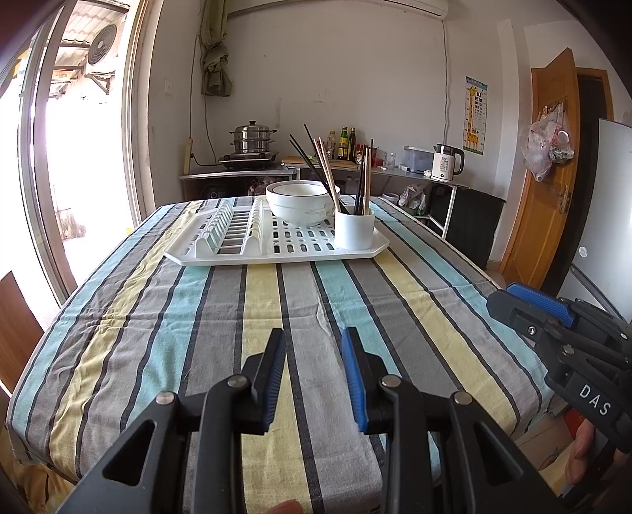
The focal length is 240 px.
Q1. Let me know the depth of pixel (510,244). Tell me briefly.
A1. Roughly 1.63 m from the viewpoint.

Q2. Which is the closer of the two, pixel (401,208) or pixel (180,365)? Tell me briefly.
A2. The closer one is pixel (180,365).

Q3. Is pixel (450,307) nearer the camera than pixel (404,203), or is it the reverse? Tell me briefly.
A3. Pixel (450,307), it seems.

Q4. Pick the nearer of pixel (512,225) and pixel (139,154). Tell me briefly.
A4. The closer one is pixel (139,154).

